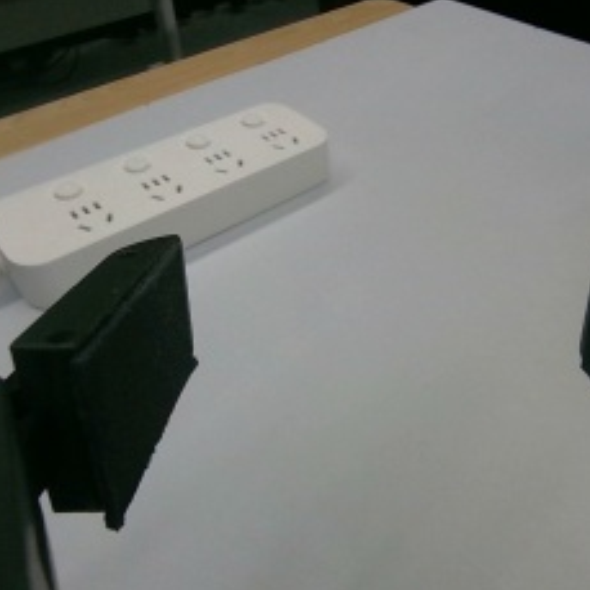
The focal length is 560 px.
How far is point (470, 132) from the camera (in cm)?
43.6
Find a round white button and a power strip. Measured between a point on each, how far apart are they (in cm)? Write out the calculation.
Round white button: pixel (68, 189), depth: about 31.0 cm
Power strip: pixel (181, 186), depth: about 32.0 cm
Offset across the image: about 6.1 cm
Depth offset = 32.0 - 31.0 = 1.0 cm
Straight-line distance = sqrt(offset across the image^2 + depth offset^2) = sqrt(6.1^2 + 1.0^2) = 6.2 cm
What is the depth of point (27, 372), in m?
0.070
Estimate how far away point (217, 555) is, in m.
0.208
